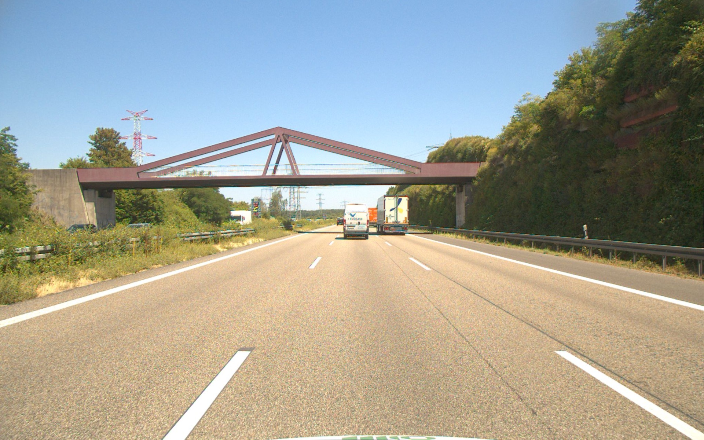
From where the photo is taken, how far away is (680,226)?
892 inches

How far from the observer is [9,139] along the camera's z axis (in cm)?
5830

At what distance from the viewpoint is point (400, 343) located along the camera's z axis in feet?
24.8

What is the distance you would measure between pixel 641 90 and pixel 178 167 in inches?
2249

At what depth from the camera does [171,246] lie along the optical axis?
78.2 ft

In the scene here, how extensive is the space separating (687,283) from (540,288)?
4070mm

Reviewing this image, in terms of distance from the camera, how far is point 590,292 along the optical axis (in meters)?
12.8

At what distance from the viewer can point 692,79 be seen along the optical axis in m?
23.9

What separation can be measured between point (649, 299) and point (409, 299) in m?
4.76

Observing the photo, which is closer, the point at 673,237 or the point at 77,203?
the point at 673,237

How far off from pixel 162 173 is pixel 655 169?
198ft

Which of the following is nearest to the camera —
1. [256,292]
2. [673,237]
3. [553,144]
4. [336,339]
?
[336,339]

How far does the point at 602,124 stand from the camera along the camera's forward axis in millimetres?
32465

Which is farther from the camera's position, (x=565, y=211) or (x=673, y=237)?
(x=565, y=211)

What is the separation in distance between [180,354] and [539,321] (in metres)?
5.28

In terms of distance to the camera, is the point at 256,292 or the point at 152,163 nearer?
the point at 256,292

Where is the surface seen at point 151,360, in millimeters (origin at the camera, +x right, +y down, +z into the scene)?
(-2280, 1516, 6552)

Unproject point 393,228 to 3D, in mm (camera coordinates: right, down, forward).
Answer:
(3647, 1203, 60105)

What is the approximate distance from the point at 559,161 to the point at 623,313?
2933 cm

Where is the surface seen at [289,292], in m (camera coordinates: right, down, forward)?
(-1.45, 1.54, 12.55)

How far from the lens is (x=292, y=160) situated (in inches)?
2639

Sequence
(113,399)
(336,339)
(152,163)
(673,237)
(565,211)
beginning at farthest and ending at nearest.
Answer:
1. (152,163)
2. (565,211)
3. (673,237)
4. (336,339)
5. (113,399)

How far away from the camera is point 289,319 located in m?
9.11
